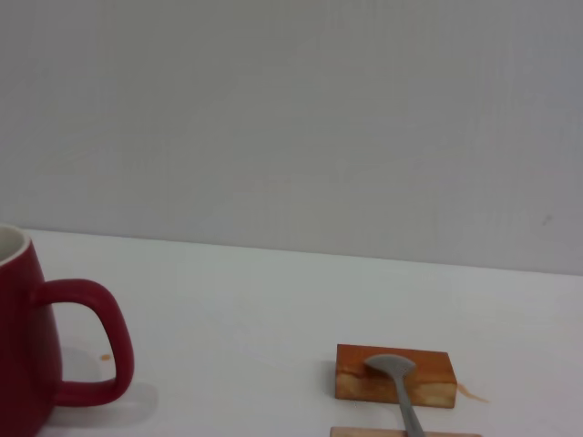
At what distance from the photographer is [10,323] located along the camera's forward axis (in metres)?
0.220

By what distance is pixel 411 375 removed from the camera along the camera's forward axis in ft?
0.917

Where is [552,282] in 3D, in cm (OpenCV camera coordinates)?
(20.0, 5.0, 43.8)

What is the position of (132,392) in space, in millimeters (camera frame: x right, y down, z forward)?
(-84, 89, 284)

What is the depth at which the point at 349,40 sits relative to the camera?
403mm

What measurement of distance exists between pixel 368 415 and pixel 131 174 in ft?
0.971

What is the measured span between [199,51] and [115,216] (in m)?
0.166

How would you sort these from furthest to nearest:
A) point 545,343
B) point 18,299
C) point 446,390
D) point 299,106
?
point 299,106, point 545,343, point 446,390, point 18,299

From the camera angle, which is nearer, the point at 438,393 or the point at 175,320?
the point at 438,393

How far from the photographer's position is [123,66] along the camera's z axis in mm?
434

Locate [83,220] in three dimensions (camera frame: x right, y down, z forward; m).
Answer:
(-0.191, 0.001, 0.496)

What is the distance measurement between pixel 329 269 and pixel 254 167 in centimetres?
10.4

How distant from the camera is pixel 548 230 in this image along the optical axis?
0.438 metres

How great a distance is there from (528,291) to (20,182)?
0.433m

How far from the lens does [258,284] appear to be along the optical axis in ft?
1.357

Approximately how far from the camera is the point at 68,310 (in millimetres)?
366

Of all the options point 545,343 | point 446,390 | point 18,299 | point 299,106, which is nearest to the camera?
point 18,299

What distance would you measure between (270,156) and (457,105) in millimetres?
149

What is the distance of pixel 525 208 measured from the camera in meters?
0.434

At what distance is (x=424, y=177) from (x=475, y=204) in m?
0.046

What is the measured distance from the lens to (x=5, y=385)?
0.720ft

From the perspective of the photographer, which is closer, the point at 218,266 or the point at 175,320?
the point at 175,320

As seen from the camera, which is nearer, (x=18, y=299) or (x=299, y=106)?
(x=18, y=299)
